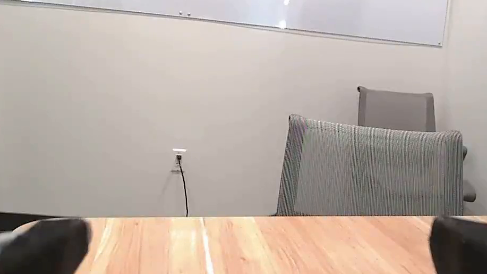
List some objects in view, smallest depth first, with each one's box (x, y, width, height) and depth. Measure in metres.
- gray mesh chair: [277, 114, 185, 102], 1.305 m
- gray mesh chair: [357, 86, 119, 117], 2.821 m

